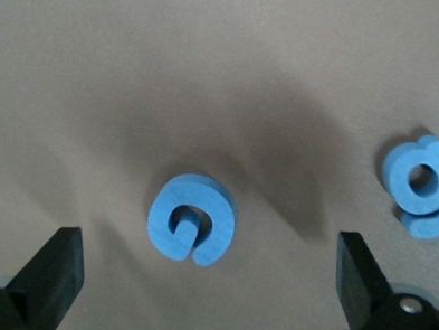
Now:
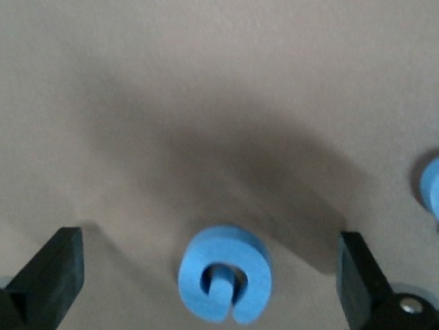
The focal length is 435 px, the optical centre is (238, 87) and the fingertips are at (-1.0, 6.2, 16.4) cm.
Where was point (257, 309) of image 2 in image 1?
[216, 253]
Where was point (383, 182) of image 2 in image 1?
[350, 158]
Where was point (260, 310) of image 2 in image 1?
[219, 255]
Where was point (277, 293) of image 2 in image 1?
[237, 242]
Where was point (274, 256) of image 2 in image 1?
[240, 208]
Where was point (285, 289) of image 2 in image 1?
[246, 239]
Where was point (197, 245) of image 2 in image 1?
[170, 188]
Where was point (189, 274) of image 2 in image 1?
[159, 213]
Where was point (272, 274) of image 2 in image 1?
[236, 223]
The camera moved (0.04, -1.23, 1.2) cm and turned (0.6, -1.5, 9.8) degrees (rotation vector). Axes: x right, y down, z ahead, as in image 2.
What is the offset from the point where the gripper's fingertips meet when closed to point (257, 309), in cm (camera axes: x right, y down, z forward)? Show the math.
In image 1: (216, 253)
Lens distortion: small
Without the rotation = (216, 253) rotated by (-0.6, 1.5, -9.8) degrees = (256, 259)
Disparity in y = 259 - 309 = -50 px
Pixels from centre = 259 - 87 = 172 px
Depth = (focal length · move down - pixels from centre · move ahead) / disparity = (435 · (-1.23) - 172 · 1.2) / (-50) = (-535.05 - 206.4) / (-50) = -741.45 / (-50) = 14.8 cm
Right of the camera = (x - centre x) · depth / focal length = (257 - 238) · 14.8 / 435 = 0.6 cm
Down from the camera = (y - centre y) · depth / focal length = (309 - 87) · 14.8 / 435 = 7.6 cm
Offset = (right, down, depth) - fingertips = (0.6, 7.6, 14.8) - (-1.0, 6.2, 16.4) = (1.6, 1.4, -1.6) cm
Would closing now pinch that exact spot? maybe
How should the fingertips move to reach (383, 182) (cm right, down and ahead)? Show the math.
In image 1: (350, 158)
Lens distortion: small
Without the rotation = (350, 158) rotated by (-0.6, 1.5, -9.8) degrees = (373, 142)
Disparity in y = 142 - 182 = -40 px
Pixels from centre = 142 - 87 = 55 px
Depth = (focal length · move down - pixels from centre · move ahead) / disparity = (435 · (-1.23) - 55 · 1.2) / (-40) = (-535.05 - 66) / (-40) = -601.05 / (-40) = 15.0 cm
Right of the camera = (x - centre x) · depth / focal length = (383 - 238) · 15.0 / 435 = 5.0 cm
Down from the camera = (y - centre y) · depth / focal length = (182 - 87) · 15.0 / 435 = 3.3 cm
Offset = (right, down, depth) - fingertips = (5.0, 3.3, 15.0) - (-1.0, 6.2, 16.4) = (6.0, -2.9, -1.4) cm
Would closing now pinch that exact spot? no
